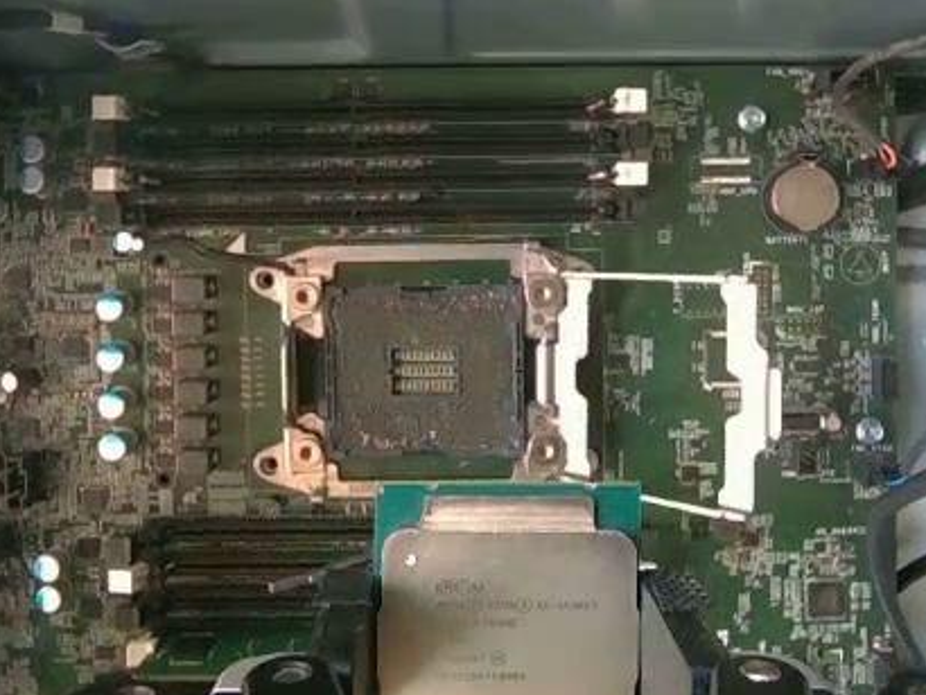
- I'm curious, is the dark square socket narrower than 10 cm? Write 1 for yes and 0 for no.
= 1
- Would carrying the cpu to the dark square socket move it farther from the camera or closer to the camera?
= farther
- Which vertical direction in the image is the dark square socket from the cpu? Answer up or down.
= up
